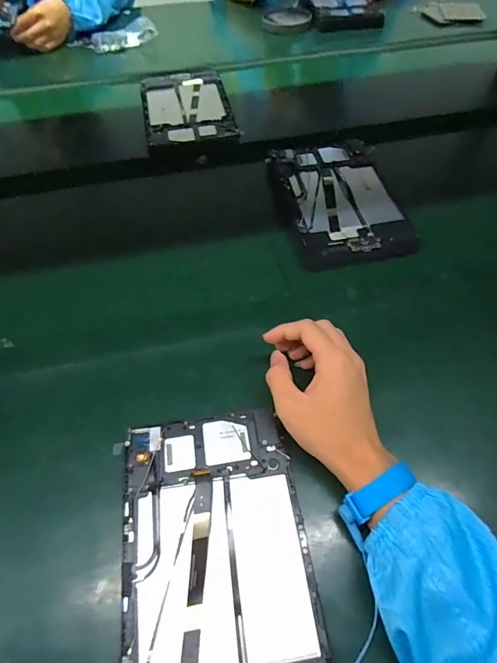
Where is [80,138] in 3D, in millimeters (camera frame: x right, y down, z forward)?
(-468, -541, 1128)

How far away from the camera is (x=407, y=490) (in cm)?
31.7

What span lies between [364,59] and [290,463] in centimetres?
109.7

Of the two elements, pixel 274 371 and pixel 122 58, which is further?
pixel 122 58

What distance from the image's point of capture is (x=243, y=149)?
0.648 metres

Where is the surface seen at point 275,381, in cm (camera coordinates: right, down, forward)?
(2.5, 4.6, 37.0)

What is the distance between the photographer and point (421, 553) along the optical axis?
285 millimetres

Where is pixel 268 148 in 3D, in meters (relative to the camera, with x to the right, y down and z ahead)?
(0.031, -0.291, 0.639)

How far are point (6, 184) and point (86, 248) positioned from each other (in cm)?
15.2

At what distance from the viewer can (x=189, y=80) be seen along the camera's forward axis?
790mm

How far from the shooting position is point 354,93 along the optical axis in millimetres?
1099

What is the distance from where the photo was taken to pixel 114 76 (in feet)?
3.050

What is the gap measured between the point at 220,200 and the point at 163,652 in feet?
1.923

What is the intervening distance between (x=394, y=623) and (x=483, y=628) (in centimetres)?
5.5

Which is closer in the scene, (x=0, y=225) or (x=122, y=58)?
(x=0, y=225)

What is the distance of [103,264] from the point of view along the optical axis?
55.4cm

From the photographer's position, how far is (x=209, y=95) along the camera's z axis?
0.753 meters

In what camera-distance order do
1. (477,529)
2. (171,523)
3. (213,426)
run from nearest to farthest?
(477,529) < (171,523) < (213,426)

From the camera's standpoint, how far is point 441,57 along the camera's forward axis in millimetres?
1023

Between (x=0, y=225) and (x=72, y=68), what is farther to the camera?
(x=72, y=68)

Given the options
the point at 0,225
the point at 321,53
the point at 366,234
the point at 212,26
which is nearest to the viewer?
the point at 366,234

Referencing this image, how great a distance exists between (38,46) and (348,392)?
104.0 centimetres

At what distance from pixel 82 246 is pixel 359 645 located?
613 mm
